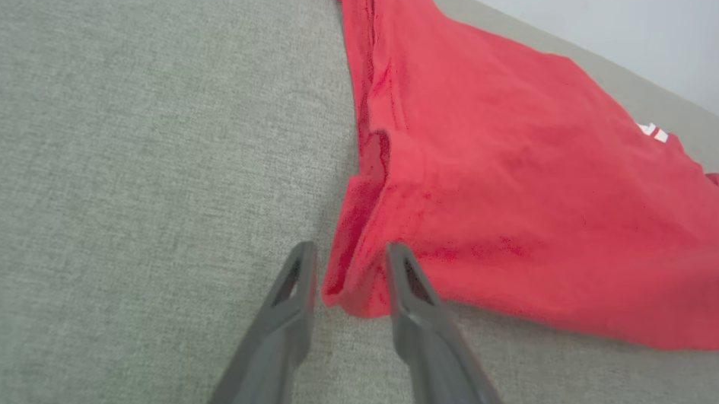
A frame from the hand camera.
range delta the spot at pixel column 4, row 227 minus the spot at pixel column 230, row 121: -2 inches.
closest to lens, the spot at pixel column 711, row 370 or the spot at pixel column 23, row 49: The spot at pixel column 23, row 49.
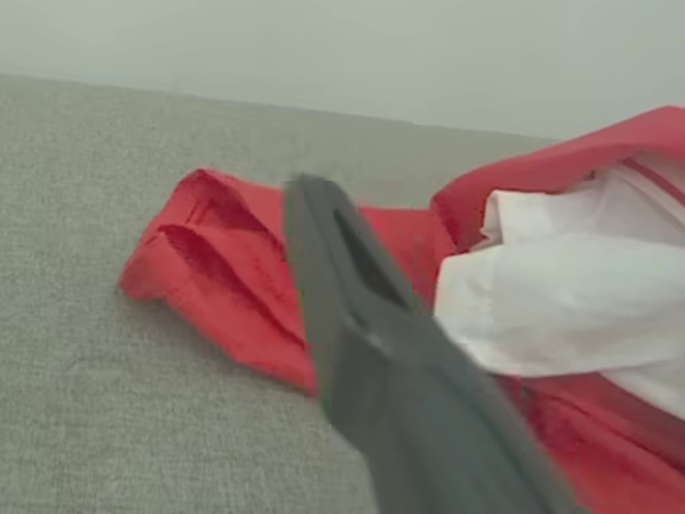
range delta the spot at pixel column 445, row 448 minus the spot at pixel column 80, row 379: -7 inches.
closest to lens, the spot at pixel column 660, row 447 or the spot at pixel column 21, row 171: The spot at pixel column 660, row 447.
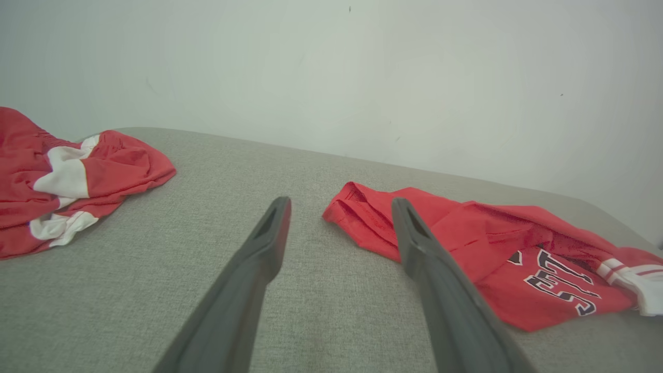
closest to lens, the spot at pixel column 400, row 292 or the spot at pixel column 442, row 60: The spot at pixel column 400, row 292.
